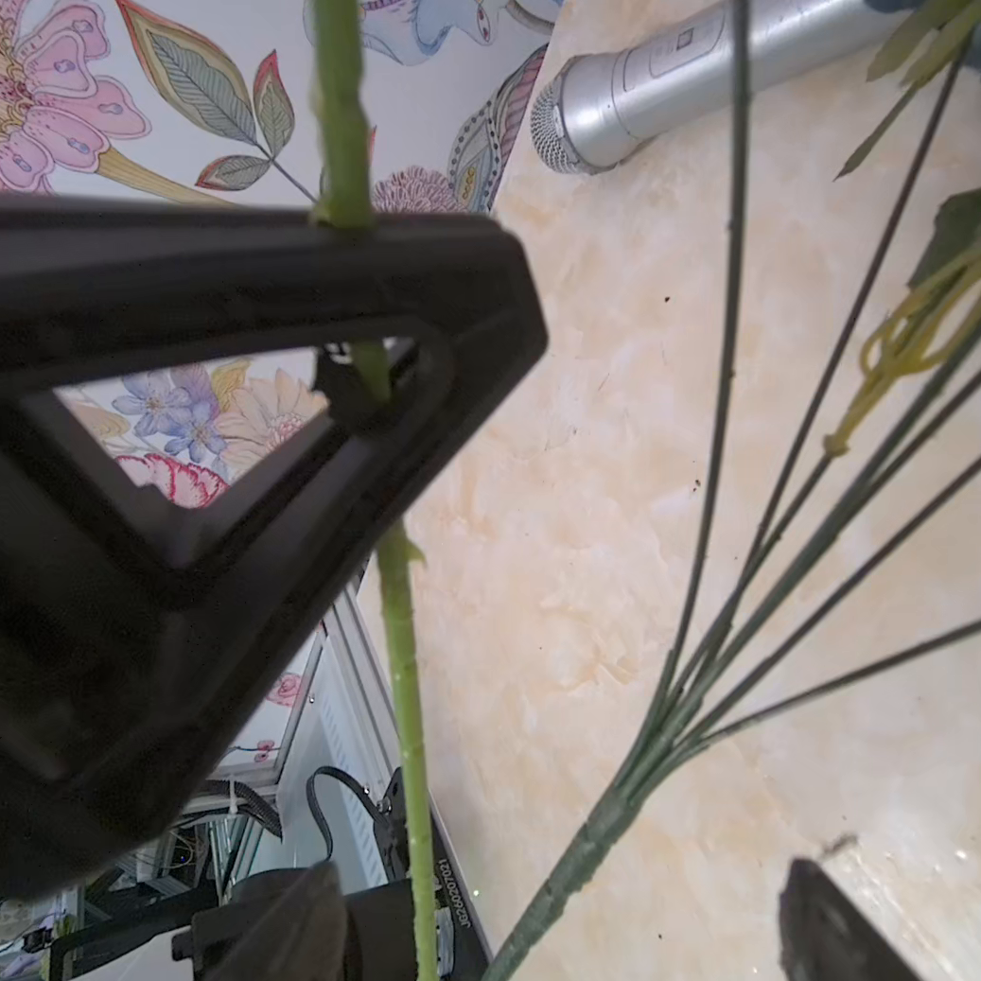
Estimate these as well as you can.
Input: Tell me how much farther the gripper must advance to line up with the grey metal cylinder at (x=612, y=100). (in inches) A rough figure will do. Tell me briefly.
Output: 11 in.
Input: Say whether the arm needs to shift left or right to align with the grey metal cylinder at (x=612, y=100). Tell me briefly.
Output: Easy: right.
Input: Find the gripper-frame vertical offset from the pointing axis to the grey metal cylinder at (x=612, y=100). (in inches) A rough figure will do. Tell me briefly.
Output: Shift 5 in up.
